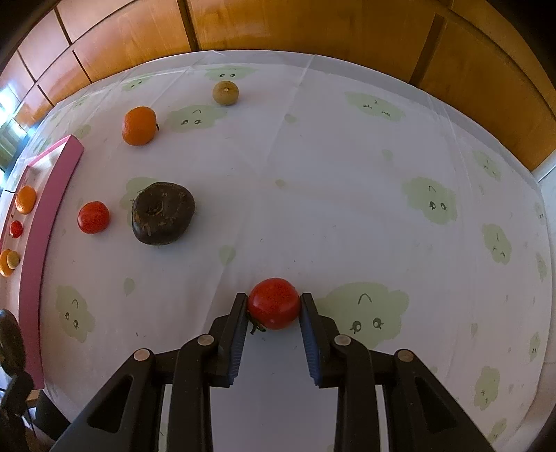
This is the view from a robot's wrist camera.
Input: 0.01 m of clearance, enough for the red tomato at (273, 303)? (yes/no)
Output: No
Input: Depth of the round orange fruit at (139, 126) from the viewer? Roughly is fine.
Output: ~0.14 m
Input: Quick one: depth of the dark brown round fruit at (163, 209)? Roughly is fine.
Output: ~0.12 m
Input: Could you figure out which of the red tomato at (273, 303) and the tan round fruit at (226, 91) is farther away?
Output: The tan round fruit
